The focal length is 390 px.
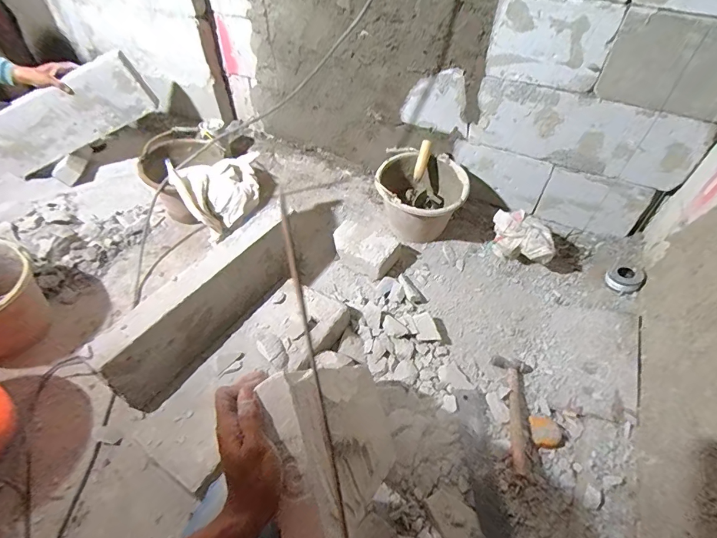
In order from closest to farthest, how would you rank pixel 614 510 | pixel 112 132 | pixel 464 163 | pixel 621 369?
pixel 614 510 < pixel 621 369 < pixel 464 163 < pixel 112 132

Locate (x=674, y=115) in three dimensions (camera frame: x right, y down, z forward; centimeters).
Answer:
(77.5, -37.6, 94.9)

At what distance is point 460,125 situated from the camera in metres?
1.21

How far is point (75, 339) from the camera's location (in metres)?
1.05

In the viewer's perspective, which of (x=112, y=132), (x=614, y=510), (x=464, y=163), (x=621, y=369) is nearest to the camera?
(x=614, y=510)

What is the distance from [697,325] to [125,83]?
5.736 feet

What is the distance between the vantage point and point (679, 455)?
66.2 centimetres

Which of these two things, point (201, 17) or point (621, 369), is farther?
point (201, 17)

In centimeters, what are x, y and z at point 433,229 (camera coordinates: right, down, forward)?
(24.3, -12.7, 125.0)

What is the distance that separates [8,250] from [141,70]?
983 millimetres

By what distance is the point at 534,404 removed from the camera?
915 millimetres

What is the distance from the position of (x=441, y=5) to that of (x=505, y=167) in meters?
0.50

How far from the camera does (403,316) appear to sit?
1064 mm

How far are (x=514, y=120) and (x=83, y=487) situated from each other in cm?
139.2

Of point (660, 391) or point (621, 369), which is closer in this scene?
point (660, 391)

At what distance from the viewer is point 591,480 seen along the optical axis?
785mm

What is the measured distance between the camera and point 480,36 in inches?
40.53

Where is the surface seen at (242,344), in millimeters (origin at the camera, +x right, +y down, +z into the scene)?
(-271, 176, 905)

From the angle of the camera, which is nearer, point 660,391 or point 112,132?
point 660,391

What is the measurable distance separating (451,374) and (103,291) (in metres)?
0.99

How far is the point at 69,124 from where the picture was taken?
1.37m

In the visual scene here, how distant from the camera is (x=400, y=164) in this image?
1244mm

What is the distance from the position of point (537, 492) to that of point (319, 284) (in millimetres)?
735
